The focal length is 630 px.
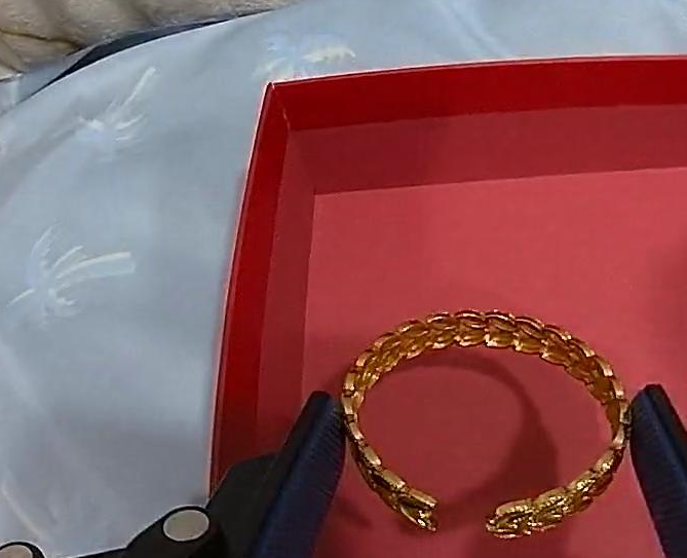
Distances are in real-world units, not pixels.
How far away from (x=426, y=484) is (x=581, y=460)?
0.131 ft

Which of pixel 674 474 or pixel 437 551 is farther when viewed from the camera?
pixel 437 551

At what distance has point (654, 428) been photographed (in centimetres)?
9.0

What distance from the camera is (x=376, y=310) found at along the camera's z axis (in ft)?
0.597

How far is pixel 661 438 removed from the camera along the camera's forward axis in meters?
0.087

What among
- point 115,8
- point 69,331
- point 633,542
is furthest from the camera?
point 115,8

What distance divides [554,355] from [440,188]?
0.259 ft

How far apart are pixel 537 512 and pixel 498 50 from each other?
171mm

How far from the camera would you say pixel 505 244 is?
0.184m

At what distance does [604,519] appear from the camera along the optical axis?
139 millimetres

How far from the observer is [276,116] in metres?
0.170

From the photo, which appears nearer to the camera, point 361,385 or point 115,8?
point 361,385

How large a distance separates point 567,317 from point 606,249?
0.026m

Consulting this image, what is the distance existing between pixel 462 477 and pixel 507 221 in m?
0.080

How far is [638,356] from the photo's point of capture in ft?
0.519

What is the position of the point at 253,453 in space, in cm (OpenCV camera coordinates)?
(-2.1, 3.8, 13.5)

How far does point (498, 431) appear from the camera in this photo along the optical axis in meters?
0.157

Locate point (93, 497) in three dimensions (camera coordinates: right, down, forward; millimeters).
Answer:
(-80, 67, 177)

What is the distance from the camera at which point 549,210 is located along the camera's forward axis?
0.187 m

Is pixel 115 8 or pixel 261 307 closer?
pixel 261 307

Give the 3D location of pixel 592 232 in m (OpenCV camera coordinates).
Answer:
(0.075, -0.014, 0.180)

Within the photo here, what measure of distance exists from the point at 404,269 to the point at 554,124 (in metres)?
0.062

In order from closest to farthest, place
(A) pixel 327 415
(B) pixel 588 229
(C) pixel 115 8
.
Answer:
1. (A) pixel 327 415
2. (B) pixel 588 229
3. (C) pixel 115 8
